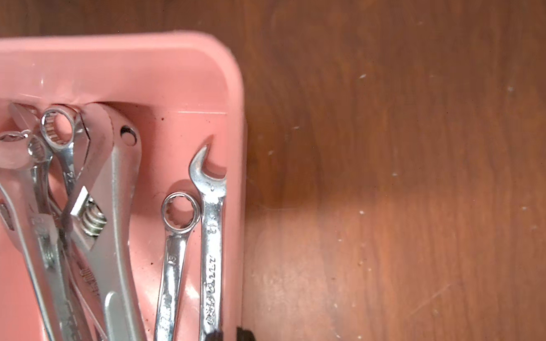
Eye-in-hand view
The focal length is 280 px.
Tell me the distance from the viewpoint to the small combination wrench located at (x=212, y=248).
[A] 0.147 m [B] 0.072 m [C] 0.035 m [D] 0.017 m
A
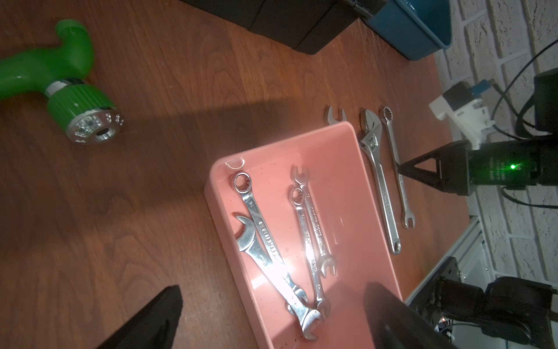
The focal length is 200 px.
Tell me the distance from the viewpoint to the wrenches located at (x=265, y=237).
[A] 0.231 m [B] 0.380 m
A
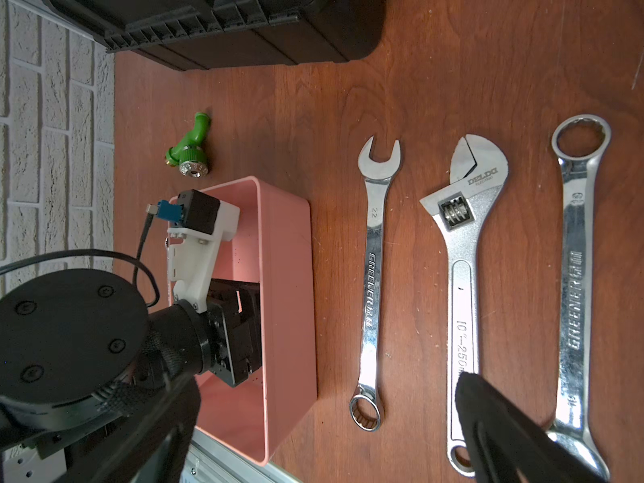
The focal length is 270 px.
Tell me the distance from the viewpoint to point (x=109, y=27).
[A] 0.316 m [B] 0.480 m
A
